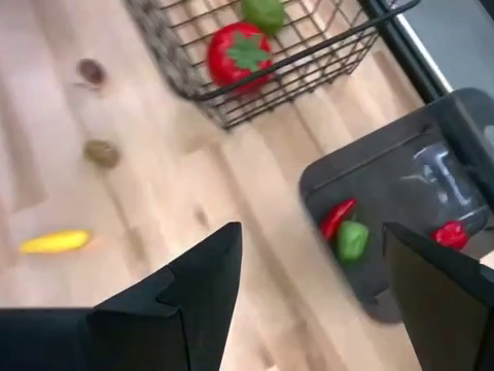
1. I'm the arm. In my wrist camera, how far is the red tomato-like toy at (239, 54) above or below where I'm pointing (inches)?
up 2.3
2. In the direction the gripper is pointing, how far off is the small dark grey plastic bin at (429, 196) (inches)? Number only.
9.1
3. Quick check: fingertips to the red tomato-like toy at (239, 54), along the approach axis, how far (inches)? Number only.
9.4
